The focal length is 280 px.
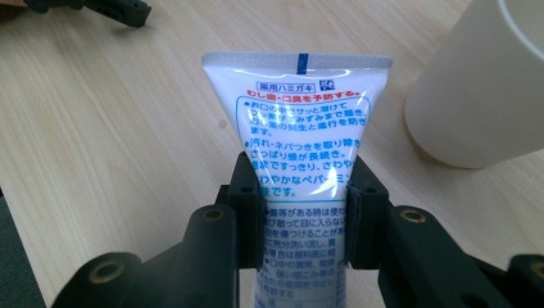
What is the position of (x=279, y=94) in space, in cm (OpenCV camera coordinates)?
(0.2, -1.8, 8.5)

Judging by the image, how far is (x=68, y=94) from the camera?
8.39 inches

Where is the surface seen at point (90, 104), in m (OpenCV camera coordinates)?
(-0.136, -0.037, 0.208)

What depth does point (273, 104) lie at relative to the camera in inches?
3.36

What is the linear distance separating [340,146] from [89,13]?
263mm

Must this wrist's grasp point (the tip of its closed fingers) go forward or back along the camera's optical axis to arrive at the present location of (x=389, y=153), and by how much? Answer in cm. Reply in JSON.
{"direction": "forward", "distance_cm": 6.8}

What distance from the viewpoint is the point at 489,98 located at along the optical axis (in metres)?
0.111

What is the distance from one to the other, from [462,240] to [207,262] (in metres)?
0.166

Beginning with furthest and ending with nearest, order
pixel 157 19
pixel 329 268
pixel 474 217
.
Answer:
pixel 157 19
pixel 474 217
pixel 329 268

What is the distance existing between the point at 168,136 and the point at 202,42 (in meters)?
0.082

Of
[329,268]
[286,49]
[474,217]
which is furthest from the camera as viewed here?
[286,49]

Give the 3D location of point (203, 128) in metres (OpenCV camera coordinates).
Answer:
(-0.048, -0.017, 0.196)

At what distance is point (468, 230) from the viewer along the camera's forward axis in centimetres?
16.3

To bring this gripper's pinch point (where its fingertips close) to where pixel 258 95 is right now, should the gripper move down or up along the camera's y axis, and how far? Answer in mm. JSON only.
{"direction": "up", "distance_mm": 24}

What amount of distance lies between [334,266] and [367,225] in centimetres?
1.7

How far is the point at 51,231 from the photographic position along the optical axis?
18.0 cm

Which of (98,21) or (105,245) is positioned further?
(98,21)

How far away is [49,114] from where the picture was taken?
0.208 m

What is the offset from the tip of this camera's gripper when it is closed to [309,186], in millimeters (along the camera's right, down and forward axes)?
(2, 3, -30)

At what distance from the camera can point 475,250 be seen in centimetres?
15.9

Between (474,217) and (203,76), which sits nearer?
(474,217)

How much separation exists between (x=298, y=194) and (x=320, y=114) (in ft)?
0.081

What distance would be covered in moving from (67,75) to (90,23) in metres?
0.051

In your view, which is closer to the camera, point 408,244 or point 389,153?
point 408,244

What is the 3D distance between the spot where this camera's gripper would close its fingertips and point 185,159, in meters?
0.102

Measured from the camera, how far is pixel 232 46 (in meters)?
0.217

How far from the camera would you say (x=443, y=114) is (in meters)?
0.141
